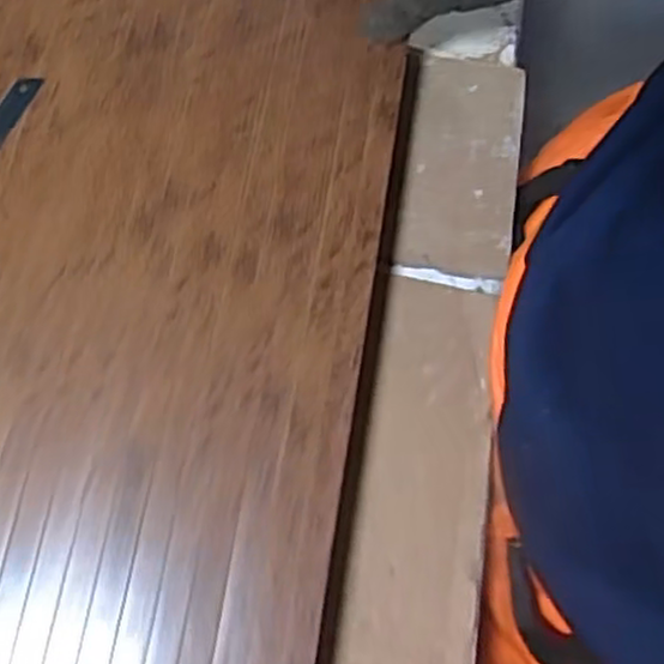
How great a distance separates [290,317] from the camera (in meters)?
0.46

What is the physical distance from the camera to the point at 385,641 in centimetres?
48.7

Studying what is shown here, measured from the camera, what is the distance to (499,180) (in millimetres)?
563

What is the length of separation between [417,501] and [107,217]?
0.24m

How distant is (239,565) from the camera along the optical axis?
1.402 ft

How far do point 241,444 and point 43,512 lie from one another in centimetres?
10.7

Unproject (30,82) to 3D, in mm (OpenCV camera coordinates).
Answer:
(-184, -152, 481)

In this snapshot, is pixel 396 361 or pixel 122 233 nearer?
pixel 122 233

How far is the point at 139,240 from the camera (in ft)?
1.51

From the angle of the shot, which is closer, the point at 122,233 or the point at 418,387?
the point at 122,233

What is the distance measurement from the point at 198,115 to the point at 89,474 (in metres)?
0.21

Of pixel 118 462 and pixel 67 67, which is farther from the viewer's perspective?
pixel 67 67

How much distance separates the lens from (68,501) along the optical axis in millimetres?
430

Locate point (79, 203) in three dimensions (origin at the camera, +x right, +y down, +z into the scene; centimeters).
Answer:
(-14.4, -7.3, 46.0)

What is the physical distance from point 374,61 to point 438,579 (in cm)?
30.0

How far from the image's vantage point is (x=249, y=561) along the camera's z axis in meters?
0.43

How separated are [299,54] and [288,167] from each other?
7.7cm

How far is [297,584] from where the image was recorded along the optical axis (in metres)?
0.43

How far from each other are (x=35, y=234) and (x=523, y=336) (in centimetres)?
27.1

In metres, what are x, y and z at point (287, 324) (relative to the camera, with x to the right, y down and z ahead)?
(-0.025, -0.005, 0.459)

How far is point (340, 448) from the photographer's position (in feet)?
1.47
